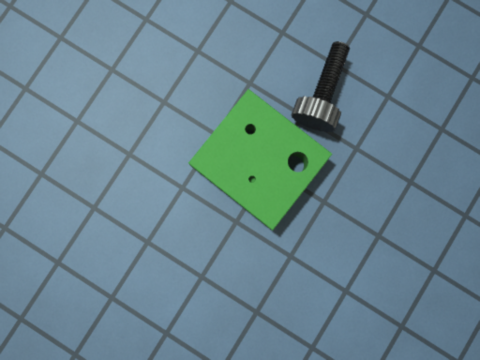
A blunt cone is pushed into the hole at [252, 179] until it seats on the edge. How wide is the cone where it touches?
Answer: 4 millimeters
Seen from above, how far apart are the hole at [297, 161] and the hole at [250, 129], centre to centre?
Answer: 35 millimeters
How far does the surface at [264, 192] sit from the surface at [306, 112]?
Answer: 53 millimeters
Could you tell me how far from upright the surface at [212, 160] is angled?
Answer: 90°
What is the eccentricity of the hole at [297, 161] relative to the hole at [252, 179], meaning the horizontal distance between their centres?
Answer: 30 millimeters
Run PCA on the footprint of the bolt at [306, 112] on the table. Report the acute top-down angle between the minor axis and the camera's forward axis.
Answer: 69°
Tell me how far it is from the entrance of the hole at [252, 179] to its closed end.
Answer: 5 millimeters
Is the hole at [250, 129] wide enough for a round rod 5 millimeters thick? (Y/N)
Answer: Y
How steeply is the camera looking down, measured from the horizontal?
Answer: 85°
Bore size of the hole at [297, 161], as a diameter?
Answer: 12 millimeters
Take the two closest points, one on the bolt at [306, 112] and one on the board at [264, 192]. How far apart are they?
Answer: 4 millimeters
